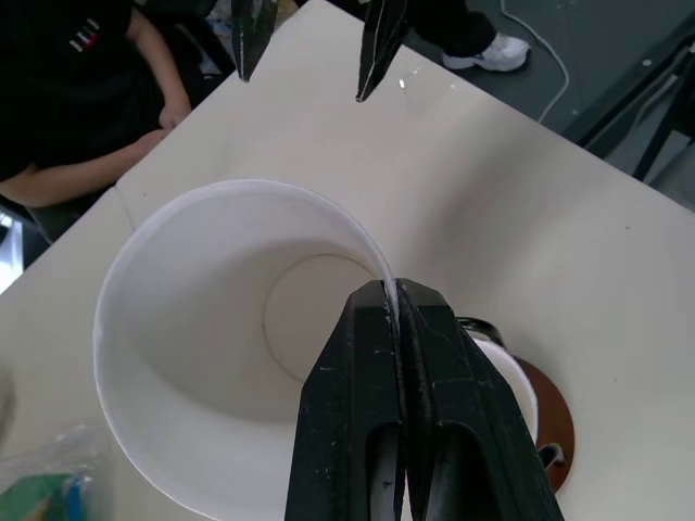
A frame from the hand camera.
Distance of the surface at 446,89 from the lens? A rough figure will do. The depth is 16 inches.
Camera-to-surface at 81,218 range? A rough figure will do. It's 23 inches away.
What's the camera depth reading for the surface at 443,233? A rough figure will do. It's roughly 14 inches from the lens.
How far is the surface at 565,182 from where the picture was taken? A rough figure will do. The depth is 13 inches.
